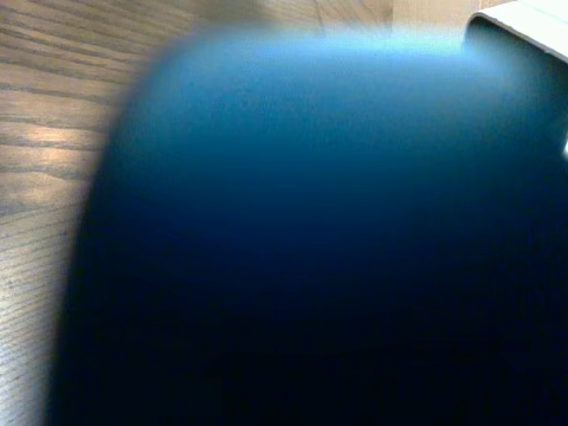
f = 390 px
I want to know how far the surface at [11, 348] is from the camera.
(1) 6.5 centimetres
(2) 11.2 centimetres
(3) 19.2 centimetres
3
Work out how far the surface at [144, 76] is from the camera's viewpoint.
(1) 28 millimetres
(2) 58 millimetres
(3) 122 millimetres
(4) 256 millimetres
4
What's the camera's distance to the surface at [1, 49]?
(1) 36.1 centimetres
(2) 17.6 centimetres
2
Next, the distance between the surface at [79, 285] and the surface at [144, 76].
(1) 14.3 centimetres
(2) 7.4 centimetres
1
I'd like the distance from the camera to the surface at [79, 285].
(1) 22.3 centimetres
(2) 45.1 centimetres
1
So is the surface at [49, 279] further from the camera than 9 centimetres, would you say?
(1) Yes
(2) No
1
